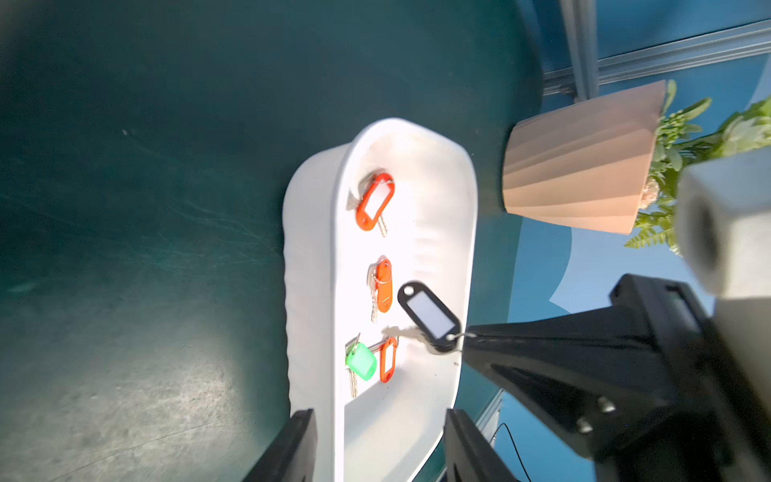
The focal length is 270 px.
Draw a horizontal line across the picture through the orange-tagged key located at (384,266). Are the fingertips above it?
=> no
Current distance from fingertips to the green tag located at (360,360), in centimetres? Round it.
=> 14 centimetres
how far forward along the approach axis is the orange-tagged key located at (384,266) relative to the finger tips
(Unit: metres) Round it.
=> 0.14 metres
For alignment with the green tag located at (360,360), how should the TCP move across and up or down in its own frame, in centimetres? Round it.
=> left: 2 centimetres and down: 9 centimetres
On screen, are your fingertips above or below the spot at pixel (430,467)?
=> above
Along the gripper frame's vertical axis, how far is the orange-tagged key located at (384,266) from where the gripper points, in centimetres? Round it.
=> down: 3 centimetres
